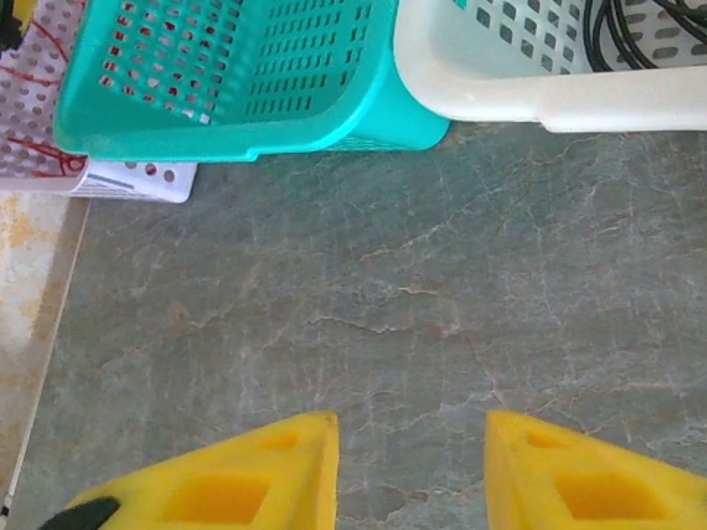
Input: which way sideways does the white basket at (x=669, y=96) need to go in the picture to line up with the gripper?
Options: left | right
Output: left
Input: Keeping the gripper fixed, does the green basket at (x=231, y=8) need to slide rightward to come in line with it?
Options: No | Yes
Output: Yes
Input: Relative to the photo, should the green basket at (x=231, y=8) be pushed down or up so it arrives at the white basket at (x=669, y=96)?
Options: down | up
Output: down
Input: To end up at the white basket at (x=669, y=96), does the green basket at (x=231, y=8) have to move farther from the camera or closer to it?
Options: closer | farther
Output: closer
